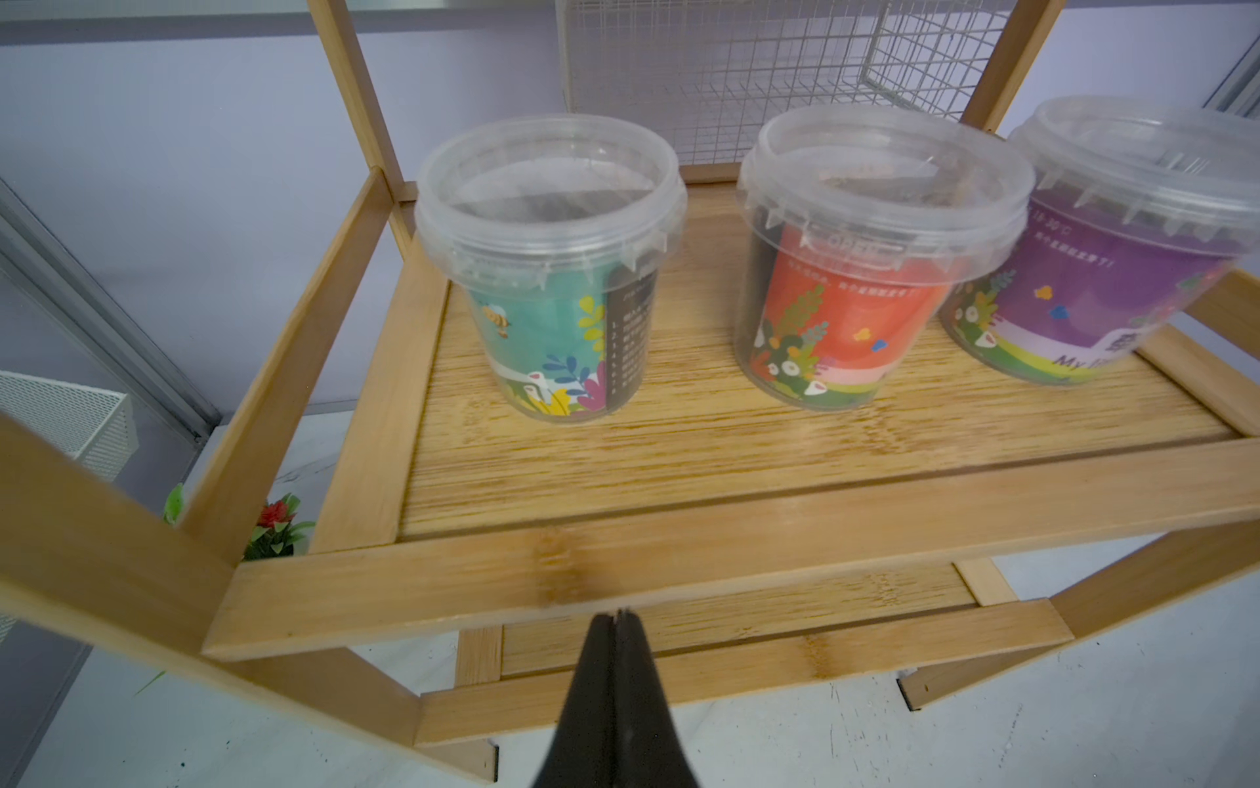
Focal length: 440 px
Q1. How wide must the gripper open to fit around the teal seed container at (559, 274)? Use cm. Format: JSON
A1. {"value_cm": 6.0}

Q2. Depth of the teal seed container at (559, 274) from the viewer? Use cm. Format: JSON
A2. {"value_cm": 9.9}

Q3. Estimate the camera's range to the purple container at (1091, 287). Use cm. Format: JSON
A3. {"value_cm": 12.5}

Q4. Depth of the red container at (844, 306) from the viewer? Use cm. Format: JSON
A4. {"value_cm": 11.6}

